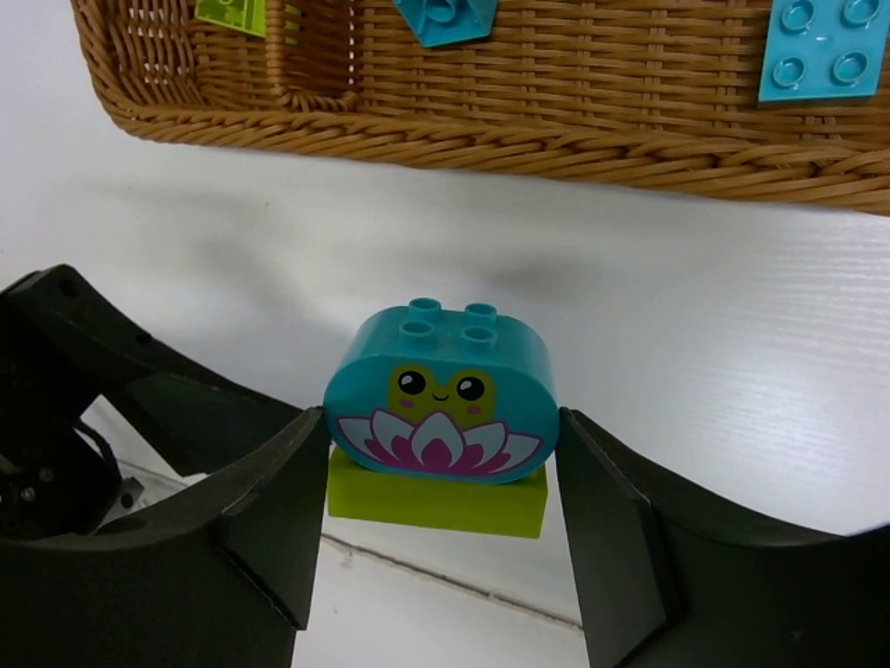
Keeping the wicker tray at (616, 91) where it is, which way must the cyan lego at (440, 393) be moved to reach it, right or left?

right

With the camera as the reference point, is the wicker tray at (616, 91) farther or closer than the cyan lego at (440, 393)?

farther

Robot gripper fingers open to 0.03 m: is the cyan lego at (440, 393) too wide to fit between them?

yes

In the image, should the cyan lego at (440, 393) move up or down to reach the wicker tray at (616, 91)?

up

